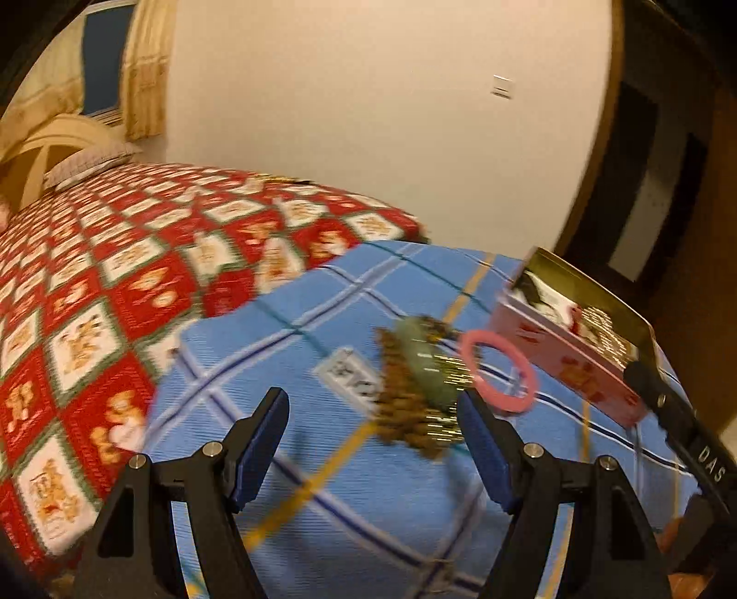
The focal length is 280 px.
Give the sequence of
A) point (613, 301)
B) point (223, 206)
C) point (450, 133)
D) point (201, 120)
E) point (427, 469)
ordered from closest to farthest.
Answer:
point (427, 469)
point (613, 301)
point (223, 206)
point (450, 133)
point (201, 120)

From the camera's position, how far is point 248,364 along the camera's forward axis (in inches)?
6.23

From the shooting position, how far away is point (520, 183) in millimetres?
1036

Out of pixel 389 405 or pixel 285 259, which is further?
pixel 285 259

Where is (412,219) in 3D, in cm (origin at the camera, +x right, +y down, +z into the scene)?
(8.2, -19.8, 54.1)

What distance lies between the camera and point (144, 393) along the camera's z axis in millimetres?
151

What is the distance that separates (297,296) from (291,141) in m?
1.598

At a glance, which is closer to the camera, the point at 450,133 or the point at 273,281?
the point at 273,281

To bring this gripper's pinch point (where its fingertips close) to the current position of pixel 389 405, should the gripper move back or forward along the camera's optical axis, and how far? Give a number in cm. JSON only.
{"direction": "forward", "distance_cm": 2.3}

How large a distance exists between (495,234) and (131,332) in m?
1.388

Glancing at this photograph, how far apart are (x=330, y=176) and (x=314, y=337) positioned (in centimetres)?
148.7

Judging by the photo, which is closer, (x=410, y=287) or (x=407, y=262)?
(x=410, y=287)

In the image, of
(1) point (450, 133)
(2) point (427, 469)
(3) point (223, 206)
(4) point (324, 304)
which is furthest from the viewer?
(1) point (450, 133)

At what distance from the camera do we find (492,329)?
0.802 feet

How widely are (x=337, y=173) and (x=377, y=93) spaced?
50.6cm

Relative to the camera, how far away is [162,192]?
475 mm

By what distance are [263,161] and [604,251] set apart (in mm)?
3193

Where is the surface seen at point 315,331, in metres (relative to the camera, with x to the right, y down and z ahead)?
(-0.040, 0.010, 0.199)

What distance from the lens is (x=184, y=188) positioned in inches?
19.11

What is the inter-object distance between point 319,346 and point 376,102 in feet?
4.569

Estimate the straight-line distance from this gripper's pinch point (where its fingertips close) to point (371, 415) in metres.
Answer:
0.044

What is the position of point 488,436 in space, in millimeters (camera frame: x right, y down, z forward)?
(38, 39, 82)

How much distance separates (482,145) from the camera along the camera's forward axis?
1018 millimetres

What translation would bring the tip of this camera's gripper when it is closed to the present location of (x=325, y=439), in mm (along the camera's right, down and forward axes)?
(-25, 32, 14)

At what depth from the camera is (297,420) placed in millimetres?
146

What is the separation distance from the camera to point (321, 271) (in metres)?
0.255

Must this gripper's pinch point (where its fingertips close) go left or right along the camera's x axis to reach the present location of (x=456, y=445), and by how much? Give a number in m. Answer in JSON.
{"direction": "right", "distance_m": 0.054}
